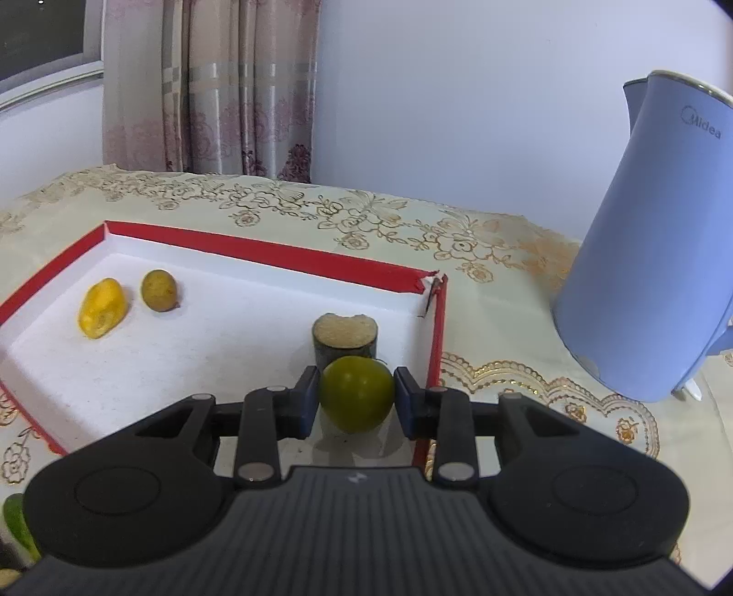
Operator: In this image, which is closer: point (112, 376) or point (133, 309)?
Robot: point (112, 376)
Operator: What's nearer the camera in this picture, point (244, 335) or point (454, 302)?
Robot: point (244, 335)
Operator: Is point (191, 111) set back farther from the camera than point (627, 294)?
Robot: yes
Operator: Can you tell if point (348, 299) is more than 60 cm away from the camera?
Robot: no
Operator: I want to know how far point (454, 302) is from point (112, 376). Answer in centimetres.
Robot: 25.5 cm
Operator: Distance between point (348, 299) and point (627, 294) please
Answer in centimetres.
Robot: 20.3 cm
